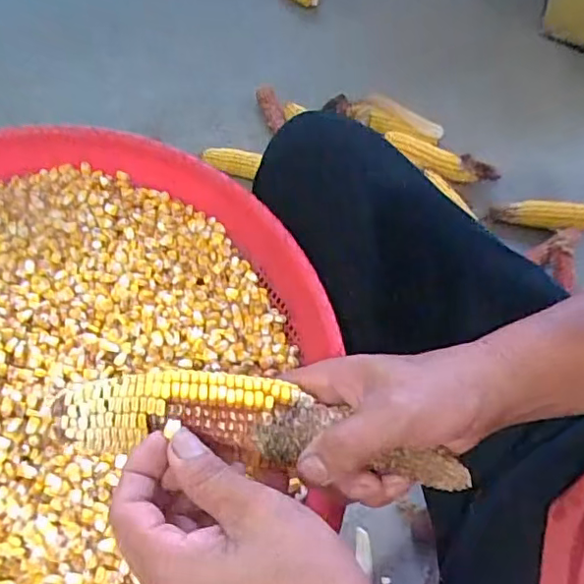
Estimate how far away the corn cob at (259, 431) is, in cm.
29.5
